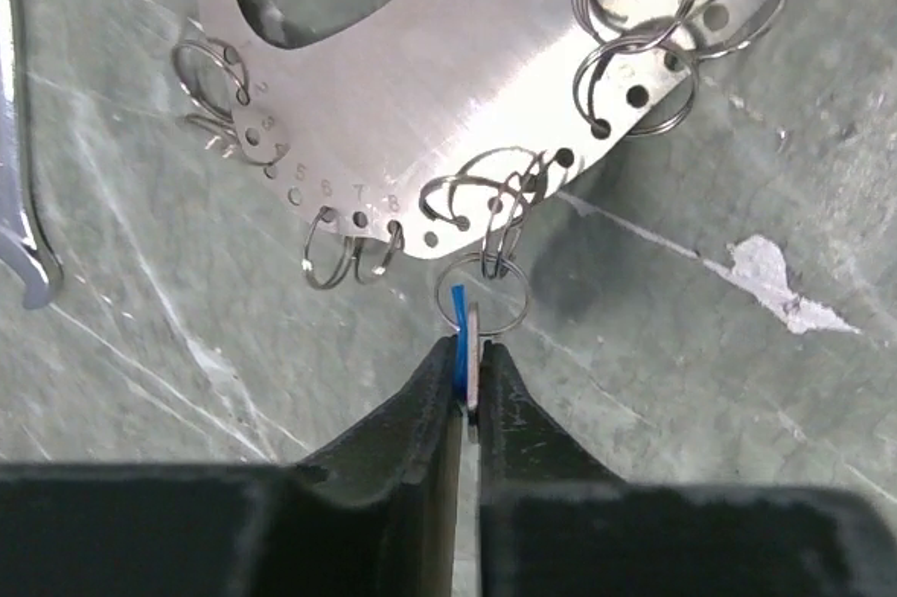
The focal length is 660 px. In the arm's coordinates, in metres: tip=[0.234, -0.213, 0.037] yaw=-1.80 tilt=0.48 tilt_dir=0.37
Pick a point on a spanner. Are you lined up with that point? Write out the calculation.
Spanner: pixel (3, 232)
Where the gripper would land: (509, 294)
Gap right in the picture ≈ -0.171 m
Gap up in the picture ≈ -0.004 m
Picture right, in the arm's axes = (cos(yaw), sin(yaw)) = (cos(-1.80), sin(-1.80)) = (-0.227, -0.974)
Picture up, in the arm's axes = (-sin(yaw), cos(yaw)) = (0.974, -0.227)
Move = gap right × picture right + gap up × picture up = -0.171 × (-0.227, -0.974) + (-0.004) × (0.974, -0.227) = (0.035, 0.167) m
Target = tip + move = (0.234, -0.213) + (0.035, 0.167) = (0.269, -0.046) m
Distance to move = √(0.035² + 0.167²) = 0.171 m
Lined up (within 0.02 m)? 0.171 ≥ 0.02, so no
